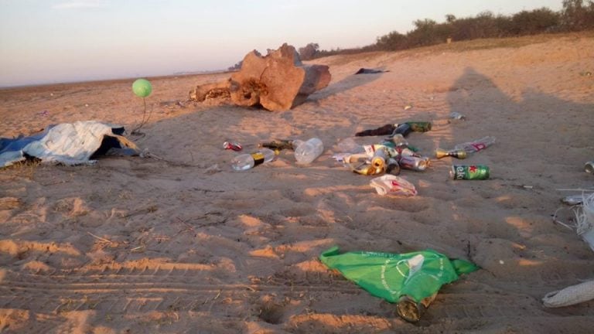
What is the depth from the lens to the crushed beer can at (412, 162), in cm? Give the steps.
Opposite edges: (398, 161), (429, 164)
Physical size parallel to the image plane ≈ 30.7 cm
Apparent size = √((429 - 398)² + (164 - 161)²) = 31 px
Focal length ≈ 380 px
Depth = focal length × physical size / apparent size = 380 × 30.7 / 31 = 376.3 cm
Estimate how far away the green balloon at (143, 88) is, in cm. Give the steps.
Opposite edges: (131, 88), (152, 88)
Physical size parallel to the image plane ≈ 32.2 cm
Apparent size = 152 - 131 = 21 px
Depth = focal length × physical size / apparent size = 380 × 32.2 / 21 = 582.7 cm
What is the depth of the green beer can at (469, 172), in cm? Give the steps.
Opposite edges: (449, 172), (489, 172)
Physical size parallel to the image plane ≈ 36.7 cm
Apparent size = 489 - 449 = 40 px
Depth = focal length × physical size / apparent size = 380 × 36.7 / 40 = 348.7 cm
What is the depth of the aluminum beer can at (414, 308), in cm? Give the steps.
Opposite edges: (397, 301), (435, 298)
Physical size parallel to the image plane ≈ 18.4 cm
Apparent size = √((435 - 397)² + (301 - 298)²) = 38 px
Depth = focal length × physical size / apparent size = 380 × 18.4 / 38 = 184.0 cm
